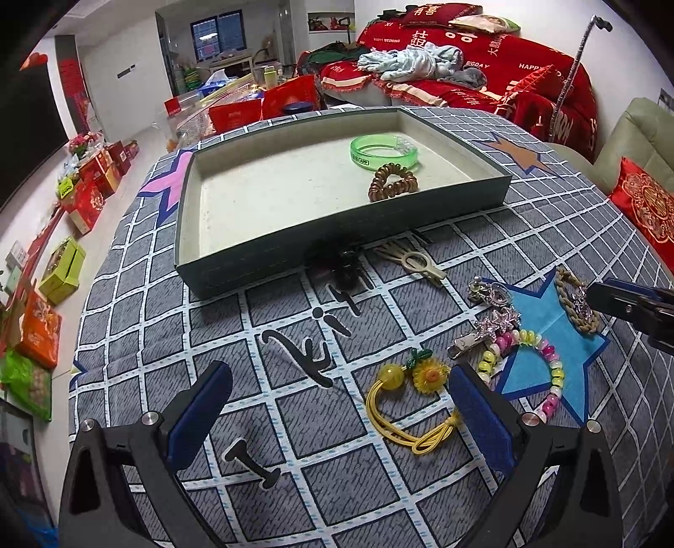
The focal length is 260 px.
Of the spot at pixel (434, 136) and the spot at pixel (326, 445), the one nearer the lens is the spot at pixel (326, 445).
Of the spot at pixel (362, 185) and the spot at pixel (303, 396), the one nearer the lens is the spot at pixel (303, 396).
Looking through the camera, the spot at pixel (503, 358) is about 13.1 cm away.
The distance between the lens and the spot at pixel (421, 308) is 15.5 cm.
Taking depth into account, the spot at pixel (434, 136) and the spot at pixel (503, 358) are 27.3 cm apart.
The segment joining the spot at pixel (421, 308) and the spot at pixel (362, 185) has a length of 13.5 cm.
